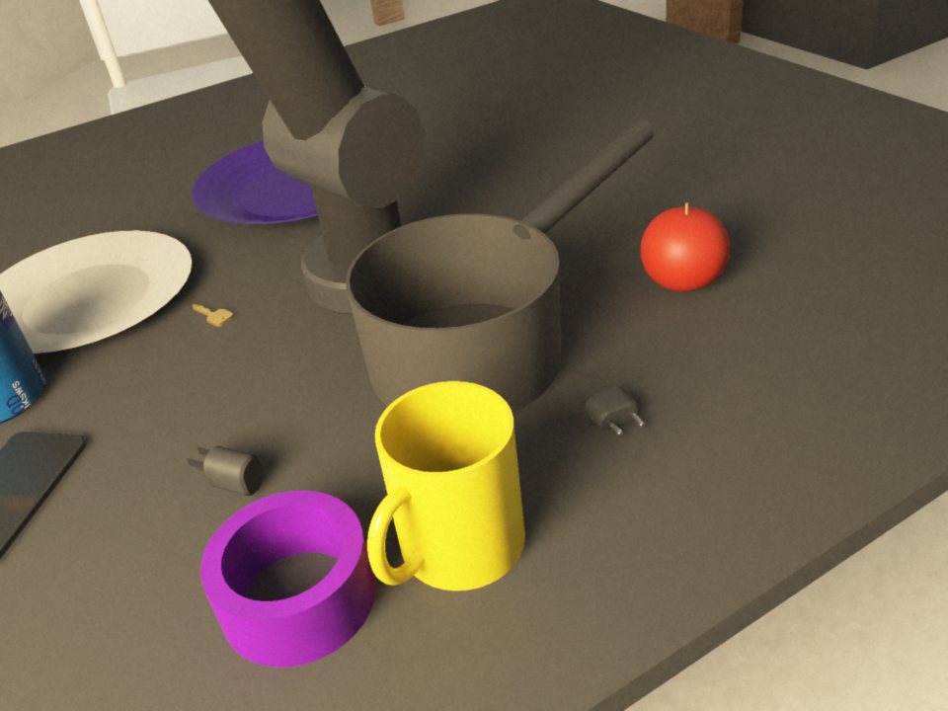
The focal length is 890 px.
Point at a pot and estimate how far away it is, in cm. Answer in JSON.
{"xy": [472, 289], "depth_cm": 81.4}
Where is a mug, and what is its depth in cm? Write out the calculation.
Position in the image: (451, 508)
Opposite edges: (443, 589), (457, 382)
Apparent size = √((457 - 443)² + (589 - 382)²) = 207 px
Actual size ≈ 13.3 cm
Distance from the camera = focal length × actual size / apparent size = 890 × 13.3 / 207 = 57.2 cm
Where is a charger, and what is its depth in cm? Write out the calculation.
Position in the image: (230, 469)
Opposite edges: (187, 459), (262, 478)
Apparent size = √((262 - 187)² + (478 - 459)²) = 77 px
Actual size ≈ 5.9 cm
Distance from the camera = focal length × actual size / apparent size = 890 × 5.9 / 77 = 68.2 cm
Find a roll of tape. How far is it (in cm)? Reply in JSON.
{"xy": [304, 614], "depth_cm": 51.7}
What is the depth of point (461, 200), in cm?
99.1
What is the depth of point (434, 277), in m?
0.80
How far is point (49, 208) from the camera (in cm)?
108.4
